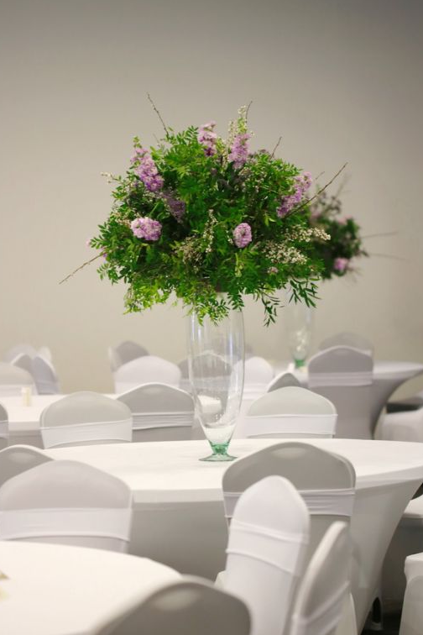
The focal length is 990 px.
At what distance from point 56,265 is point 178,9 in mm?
2751

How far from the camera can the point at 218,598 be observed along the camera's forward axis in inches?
63.3

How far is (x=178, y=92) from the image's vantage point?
9.72 m

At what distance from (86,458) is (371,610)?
1440 millimetres

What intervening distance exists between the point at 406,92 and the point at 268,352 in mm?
2889

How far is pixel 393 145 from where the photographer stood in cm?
984

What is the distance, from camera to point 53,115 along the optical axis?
9611 mm

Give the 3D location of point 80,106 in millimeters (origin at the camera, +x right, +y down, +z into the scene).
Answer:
(-1270, -2040, 9623)

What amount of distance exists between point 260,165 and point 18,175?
21.9ft

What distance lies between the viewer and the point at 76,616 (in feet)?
6.17

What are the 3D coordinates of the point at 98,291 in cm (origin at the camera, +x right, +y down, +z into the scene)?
(-109, -26, 962)

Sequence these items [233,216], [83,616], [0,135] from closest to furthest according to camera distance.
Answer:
1. [83,616]
2. [233,216]
3. [0,135]

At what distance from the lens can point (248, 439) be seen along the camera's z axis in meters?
4.19

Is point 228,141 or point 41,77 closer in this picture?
point 228,141

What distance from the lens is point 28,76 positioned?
31.4 ft

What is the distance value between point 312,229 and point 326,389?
11.6ft

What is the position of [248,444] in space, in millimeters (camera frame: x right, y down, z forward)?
(149, 508, 3959)

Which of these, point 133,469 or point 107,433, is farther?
point 107,433

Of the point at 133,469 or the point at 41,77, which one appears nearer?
the point at 133,469

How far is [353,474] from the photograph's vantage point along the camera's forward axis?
285 cm

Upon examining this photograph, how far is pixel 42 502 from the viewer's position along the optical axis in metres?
2.60

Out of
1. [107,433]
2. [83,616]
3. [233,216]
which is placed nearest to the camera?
[83,616]

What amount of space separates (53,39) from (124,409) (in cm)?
619
